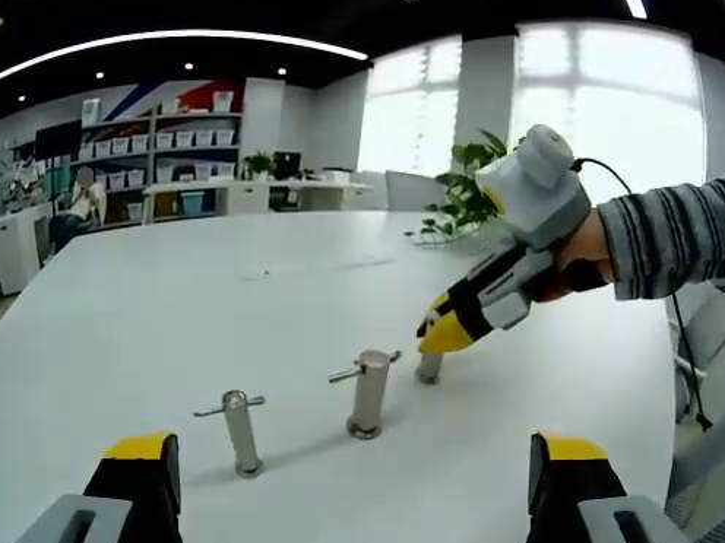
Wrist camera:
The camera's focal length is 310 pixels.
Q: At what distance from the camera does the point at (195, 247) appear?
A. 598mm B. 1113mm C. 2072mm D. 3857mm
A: A
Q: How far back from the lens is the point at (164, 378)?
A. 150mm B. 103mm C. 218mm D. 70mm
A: C
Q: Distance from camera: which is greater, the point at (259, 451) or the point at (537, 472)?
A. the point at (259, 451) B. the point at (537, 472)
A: A
